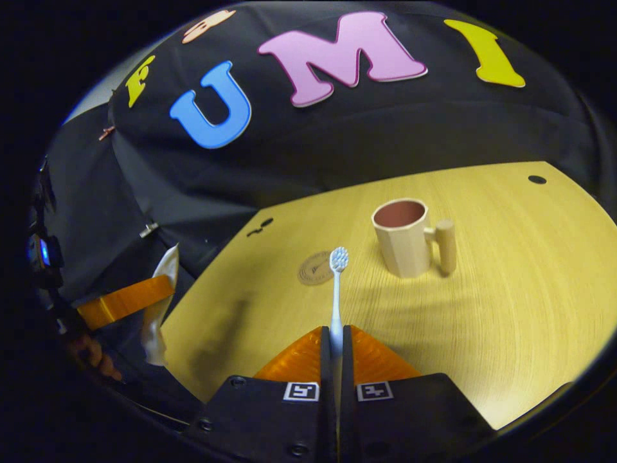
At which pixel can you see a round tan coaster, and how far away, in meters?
(315, 268), 0.390 meters

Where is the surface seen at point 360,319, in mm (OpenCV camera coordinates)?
(67, 134, 245)

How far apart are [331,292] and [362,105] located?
1.563 ft

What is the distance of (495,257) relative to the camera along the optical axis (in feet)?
0.65

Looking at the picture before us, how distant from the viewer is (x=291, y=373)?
78 mm

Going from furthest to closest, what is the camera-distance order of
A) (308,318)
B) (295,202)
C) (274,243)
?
(295,202) > (274,243) > (308,318)

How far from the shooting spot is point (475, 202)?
0.31m

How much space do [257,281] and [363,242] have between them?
0.25 meters

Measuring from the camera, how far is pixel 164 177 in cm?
74.2

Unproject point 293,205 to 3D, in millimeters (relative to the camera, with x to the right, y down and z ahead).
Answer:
(-55, -105, 726)

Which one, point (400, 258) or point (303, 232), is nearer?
point (400, 258)

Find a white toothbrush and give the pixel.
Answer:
(337, 292)

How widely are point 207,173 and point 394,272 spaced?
0.74m

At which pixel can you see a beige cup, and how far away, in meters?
(405,238), 0.226 meters

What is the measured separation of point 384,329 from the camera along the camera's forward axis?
0.21m

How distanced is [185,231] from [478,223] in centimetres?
108.3

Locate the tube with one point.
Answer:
(156, 308)

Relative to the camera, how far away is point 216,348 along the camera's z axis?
0.31 meters

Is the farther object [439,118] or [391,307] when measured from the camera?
[439,118]

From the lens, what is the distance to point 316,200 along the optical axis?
0.66m

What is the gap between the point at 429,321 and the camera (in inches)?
7.51
